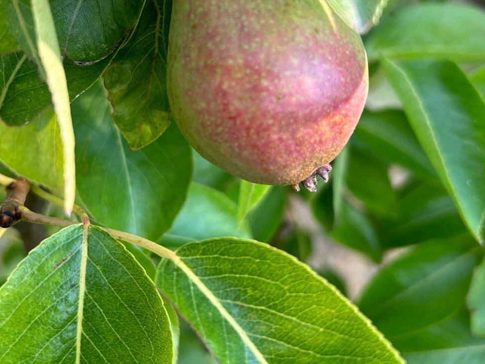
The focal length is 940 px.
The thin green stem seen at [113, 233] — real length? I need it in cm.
about 4.6 centimeters
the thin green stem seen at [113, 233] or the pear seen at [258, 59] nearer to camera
the pear
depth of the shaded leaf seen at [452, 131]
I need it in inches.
about 13.2 inches
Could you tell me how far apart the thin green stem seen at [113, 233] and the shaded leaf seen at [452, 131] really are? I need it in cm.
about 13.4 centimeters
